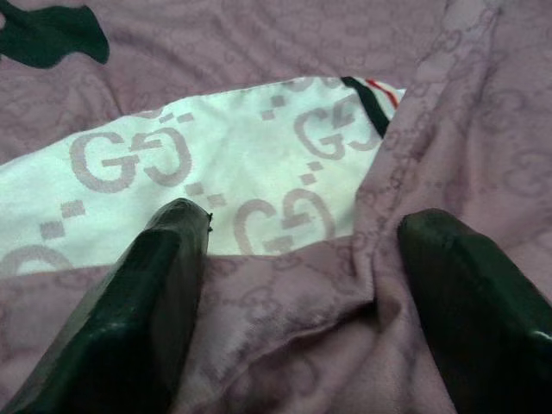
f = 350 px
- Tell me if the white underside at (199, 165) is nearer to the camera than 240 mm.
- Yes
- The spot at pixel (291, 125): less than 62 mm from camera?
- No
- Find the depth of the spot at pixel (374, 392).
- Approx. 71 mm
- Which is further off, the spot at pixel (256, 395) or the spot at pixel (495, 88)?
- The spot at pixel (495, 88)
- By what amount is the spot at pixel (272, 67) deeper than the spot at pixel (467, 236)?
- Approx. 153 mm
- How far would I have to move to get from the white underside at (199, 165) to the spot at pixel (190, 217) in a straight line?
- Approx. 46 mm
